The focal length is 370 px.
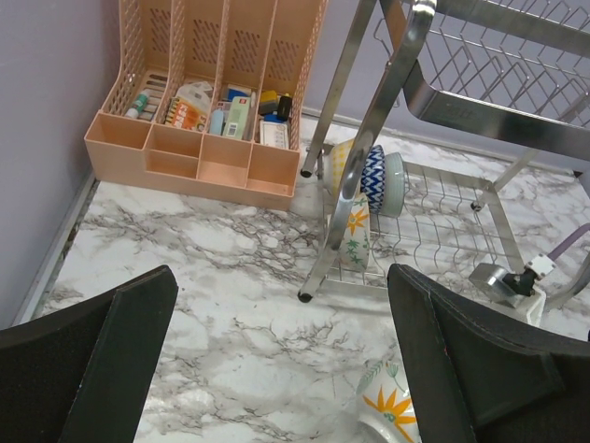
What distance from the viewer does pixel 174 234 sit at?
58.1cm

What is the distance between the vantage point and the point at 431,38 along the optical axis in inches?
28.37

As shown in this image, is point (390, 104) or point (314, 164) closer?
point (390, 104)

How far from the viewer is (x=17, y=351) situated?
6.8cm

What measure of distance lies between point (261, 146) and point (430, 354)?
545 millimetres

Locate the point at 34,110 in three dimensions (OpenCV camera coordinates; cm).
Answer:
(-32.1, -13.6, 45.1)

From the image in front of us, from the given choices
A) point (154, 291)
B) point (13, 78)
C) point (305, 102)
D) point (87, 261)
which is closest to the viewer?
point (154, 291)

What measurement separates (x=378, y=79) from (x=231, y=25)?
1.061 feet

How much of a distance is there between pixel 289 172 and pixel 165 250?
0.248 m

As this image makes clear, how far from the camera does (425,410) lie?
0.107 metres

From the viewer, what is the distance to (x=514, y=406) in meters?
0.062

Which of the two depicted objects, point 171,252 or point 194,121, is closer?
point 171,252

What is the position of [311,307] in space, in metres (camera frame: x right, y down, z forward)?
(0.025, 0.133, 0.562)

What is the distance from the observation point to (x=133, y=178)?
60.0cm

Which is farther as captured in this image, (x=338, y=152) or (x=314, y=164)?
(x=314, y=164)

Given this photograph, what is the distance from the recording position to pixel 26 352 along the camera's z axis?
0.070 metres

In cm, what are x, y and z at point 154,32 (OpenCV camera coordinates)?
(-27.8, -37.4, 72.6)

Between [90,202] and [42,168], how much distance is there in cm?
10.1

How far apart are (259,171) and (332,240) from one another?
257mm

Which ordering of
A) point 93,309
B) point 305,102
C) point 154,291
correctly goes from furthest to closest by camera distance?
1. point 305,102
2. point 154,291
3. point 93,309

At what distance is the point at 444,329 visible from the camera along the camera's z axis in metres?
0.091

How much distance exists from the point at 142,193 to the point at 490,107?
51.9 centimetres

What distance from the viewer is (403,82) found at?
327 millimetres
